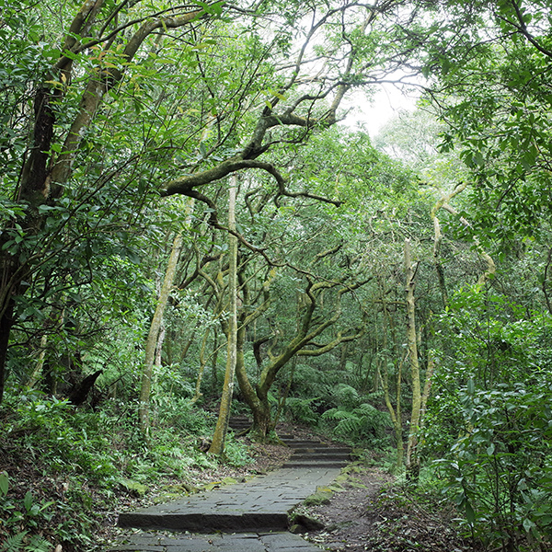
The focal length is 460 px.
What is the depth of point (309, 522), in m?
5.45
